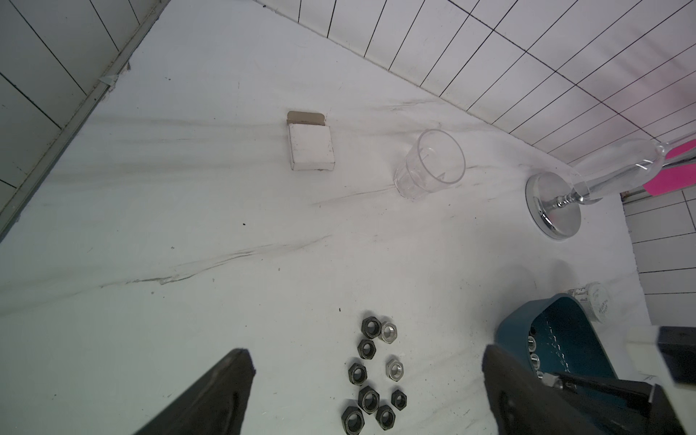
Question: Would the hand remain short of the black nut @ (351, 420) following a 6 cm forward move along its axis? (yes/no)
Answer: Yes.

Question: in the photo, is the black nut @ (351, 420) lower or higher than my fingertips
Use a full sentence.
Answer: In the photo, the black nut @ (351, 420) appears lower than the fingertips.

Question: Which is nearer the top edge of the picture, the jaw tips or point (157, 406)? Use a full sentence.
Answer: The jaw tips are closer to the top edge than point (157, 406).

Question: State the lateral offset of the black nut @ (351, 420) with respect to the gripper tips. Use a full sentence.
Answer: Taken left-right from the claw, the black nut @ (351, 420) is located 0.7 cm to the left.

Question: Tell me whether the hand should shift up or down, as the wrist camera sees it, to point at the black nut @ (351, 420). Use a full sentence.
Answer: Aiming the end effector at the black nut @ (351, 420) requires, in the camera image, a move down.

